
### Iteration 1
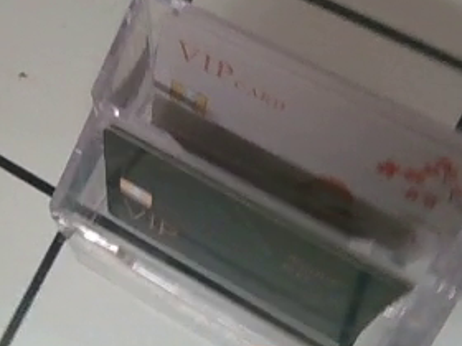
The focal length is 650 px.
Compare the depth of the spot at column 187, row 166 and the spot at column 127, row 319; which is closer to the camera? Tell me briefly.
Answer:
The spot at column 187, row 166 sits closer.
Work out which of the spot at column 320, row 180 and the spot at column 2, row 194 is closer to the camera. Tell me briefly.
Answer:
The spot at column 320, row 180, it seems.
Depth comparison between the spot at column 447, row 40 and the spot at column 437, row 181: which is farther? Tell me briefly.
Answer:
the spot at column 447, row 40

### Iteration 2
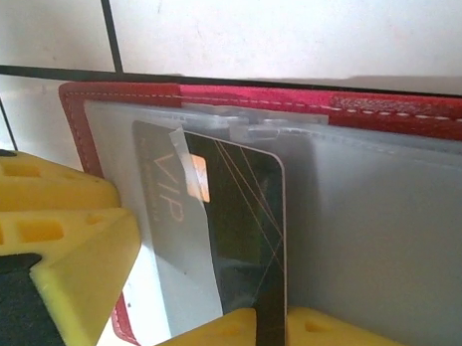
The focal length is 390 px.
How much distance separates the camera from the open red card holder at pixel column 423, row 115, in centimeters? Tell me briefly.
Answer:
Approximately 6.0 centimeters.
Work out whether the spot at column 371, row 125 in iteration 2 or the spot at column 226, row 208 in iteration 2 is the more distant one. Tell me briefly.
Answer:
The spot at column 226, row 208 in iteration 2, it's more distant.
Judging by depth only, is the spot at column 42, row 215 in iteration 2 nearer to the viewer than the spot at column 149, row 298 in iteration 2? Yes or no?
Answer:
Yes.
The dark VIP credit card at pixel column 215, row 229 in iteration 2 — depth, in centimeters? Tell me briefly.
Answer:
Its depth is about 9.7 centimeters.
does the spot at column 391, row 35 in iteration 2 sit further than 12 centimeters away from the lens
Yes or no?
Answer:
No.
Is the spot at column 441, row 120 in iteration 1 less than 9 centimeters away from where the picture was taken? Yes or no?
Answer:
No.
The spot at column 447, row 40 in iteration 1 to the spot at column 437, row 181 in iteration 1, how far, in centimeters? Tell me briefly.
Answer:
Approximately 7.4 centimeters.
